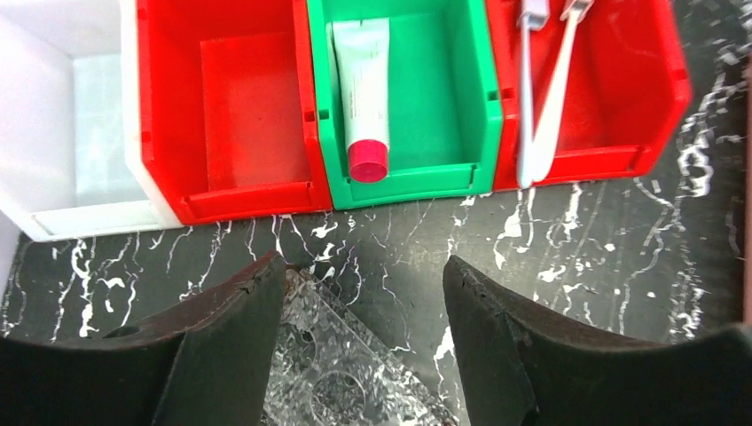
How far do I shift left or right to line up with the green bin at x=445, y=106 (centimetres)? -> 6.7 cm right.
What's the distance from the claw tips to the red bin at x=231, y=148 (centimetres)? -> Approx. 22.9 cm.
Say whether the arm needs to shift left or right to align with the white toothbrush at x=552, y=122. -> Right.
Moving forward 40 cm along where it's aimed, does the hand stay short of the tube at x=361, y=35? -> No.
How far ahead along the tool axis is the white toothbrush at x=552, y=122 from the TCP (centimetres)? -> Approx. 15.1 cm.
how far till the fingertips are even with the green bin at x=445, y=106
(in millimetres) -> Approx. 198 mm.
